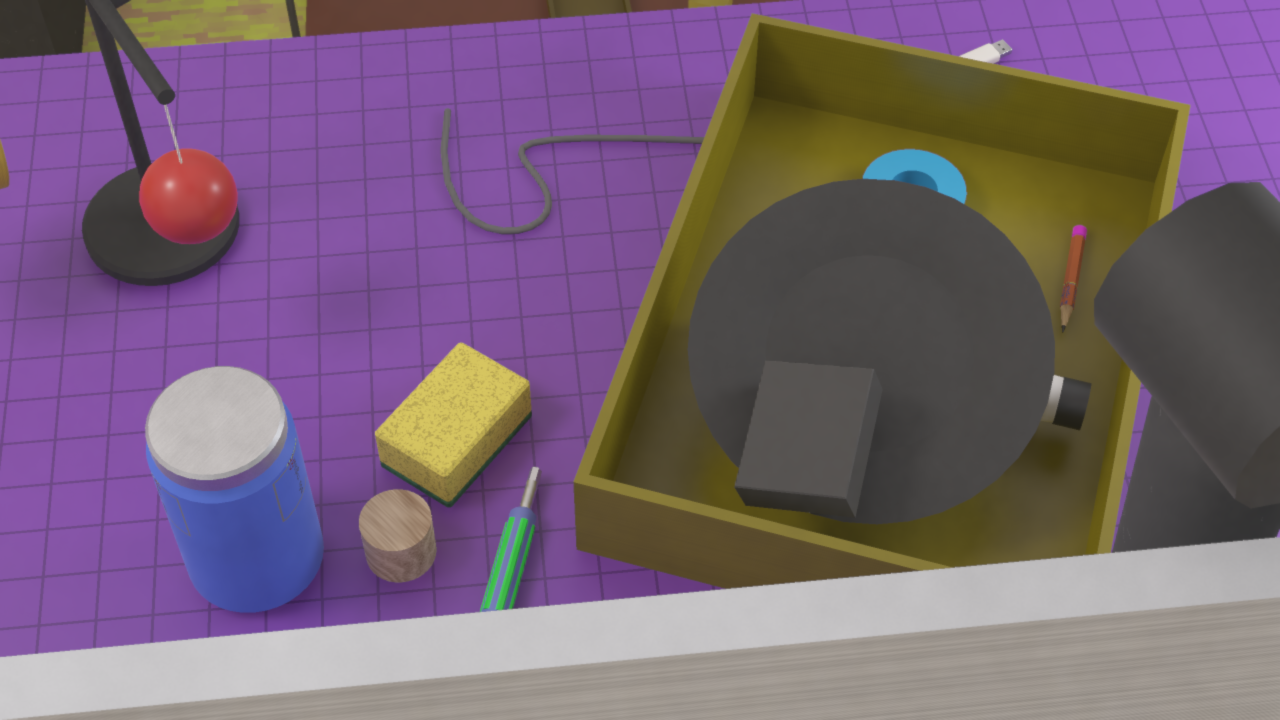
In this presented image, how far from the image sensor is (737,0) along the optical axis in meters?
2.739

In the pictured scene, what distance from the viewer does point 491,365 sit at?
1190 mm

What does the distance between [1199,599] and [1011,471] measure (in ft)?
2.044

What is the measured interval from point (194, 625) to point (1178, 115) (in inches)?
27.79

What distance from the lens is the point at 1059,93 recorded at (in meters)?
1.289

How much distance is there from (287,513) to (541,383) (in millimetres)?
220

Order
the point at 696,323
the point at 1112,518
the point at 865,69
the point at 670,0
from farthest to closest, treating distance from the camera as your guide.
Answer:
the point at 670,0 → the point at 865,69 → the point at 696,323 → the point at 1112,518

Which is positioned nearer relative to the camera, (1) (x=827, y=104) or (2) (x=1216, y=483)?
(2) (x=1216, y=483)

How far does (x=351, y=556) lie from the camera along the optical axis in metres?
1.152

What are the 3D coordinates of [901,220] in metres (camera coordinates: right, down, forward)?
(0.159, -0.085, 1.173)

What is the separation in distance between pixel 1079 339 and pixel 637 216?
12.04 inches

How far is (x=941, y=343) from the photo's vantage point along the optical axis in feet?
3.786

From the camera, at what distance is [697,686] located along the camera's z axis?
0.573 metres

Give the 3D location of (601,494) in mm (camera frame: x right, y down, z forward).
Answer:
(-22, 77, 1097)

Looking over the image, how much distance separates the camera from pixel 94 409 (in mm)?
1216

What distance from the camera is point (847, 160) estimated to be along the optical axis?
1.339 metres

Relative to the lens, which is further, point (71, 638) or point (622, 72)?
point (622, 72)
